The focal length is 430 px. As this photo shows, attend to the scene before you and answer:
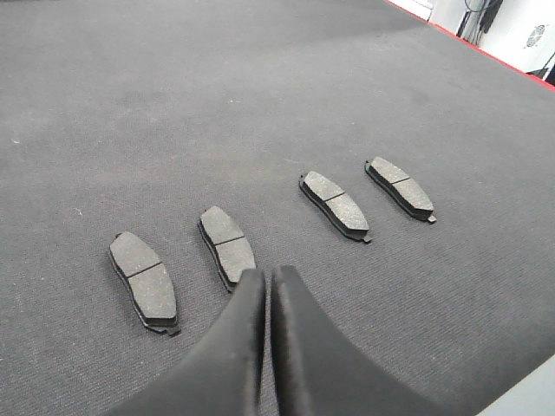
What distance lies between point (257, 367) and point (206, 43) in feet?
2.451

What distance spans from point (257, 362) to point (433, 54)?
3.011ft

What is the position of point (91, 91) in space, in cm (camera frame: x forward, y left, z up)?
(59.1, 24.2, 13.4)

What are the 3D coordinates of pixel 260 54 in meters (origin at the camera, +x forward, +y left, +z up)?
(0.760, 0.012, 0.240)

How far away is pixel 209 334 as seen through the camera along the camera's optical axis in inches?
3.49

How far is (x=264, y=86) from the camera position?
674 millimetres

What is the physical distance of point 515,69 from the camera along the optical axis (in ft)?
2.814

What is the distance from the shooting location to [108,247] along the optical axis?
0.399 m

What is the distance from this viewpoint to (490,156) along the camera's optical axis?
611 millimetres

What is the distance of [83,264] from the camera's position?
38.2 centimetres

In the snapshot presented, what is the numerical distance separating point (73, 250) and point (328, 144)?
1.114 feet

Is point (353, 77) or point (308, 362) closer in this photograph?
point (308, 362)

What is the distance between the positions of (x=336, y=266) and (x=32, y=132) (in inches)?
15.06

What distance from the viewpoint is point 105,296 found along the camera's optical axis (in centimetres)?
36.2

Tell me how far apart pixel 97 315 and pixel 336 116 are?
428mm

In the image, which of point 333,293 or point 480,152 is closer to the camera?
point 333,293

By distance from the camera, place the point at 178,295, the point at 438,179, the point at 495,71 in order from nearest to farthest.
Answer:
the point at 178,295
the point at 438,179
the point at 495,71

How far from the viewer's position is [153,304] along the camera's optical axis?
348 millimetres

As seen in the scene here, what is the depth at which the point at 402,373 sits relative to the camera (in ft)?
1.153

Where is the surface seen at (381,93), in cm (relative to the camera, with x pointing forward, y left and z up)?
(71.3, -18.9, 16.0)

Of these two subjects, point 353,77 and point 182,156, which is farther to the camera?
point 353,77

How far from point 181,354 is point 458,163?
0.445m

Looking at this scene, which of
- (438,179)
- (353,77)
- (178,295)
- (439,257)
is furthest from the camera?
(353,77)
